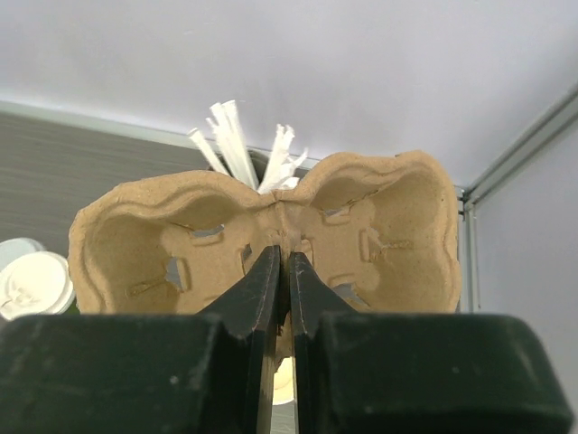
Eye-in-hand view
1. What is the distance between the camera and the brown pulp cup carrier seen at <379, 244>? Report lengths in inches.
7.7 in
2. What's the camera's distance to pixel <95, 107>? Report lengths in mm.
651 mm
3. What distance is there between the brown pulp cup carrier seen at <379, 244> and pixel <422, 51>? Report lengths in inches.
13.7 in
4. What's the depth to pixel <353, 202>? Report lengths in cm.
19.0 cm
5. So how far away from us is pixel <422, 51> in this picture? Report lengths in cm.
43.8 cm
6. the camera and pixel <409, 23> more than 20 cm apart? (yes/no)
Yes
